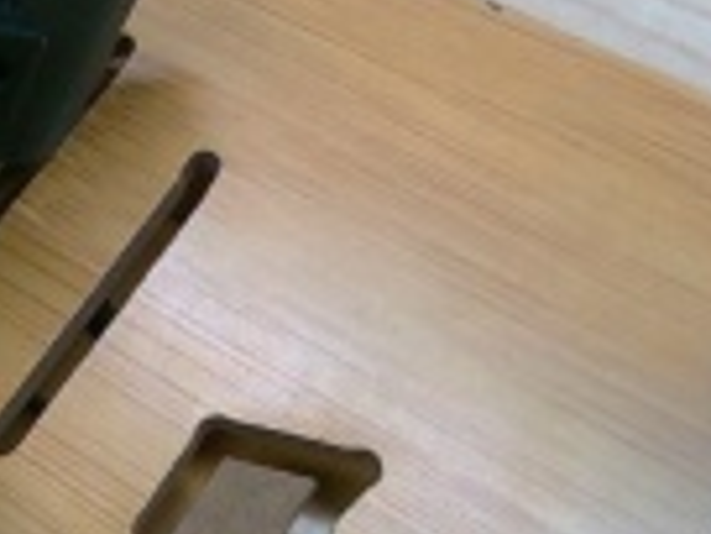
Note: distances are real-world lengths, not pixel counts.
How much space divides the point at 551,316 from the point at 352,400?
0.054 feet

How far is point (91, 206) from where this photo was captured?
9.4 centimetres

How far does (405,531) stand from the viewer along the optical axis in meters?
0.083

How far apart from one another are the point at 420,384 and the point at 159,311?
0.021 metres

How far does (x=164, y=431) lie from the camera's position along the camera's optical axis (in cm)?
8.6

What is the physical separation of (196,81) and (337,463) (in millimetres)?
36

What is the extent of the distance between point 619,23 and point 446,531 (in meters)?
0.082

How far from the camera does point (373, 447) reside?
0.086 m

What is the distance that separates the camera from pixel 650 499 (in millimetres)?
85

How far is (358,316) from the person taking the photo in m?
0.090

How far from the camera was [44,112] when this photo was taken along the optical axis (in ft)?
0.315

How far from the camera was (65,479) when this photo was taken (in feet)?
0.277

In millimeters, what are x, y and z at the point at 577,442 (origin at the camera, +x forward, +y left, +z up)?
(87, -16, -13)

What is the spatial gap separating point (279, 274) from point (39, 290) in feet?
0.065

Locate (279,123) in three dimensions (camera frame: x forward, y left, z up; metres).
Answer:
(0.097, 0.007, 0.012)

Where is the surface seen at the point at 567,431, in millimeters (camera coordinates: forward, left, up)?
(87, -15, -12)

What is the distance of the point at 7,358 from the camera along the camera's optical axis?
8.8 cm
